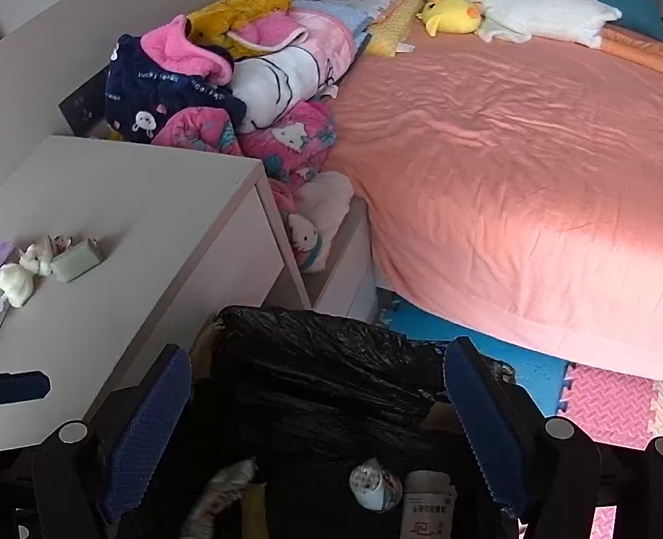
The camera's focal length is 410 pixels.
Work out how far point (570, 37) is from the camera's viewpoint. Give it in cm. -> 106.0 centimeters
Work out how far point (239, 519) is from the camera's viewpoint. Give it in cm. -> 45.8 centimeters
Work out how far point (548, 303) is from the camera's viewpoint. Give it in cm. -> 80.3 centimeters
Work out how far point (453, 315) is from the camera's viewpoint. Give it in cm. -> 97.8 centimeters
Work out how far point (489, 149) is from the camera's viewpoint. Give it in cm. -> 81.9 centimeters
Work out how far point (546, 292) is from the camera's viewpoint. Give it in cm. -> 78.6 centimeters
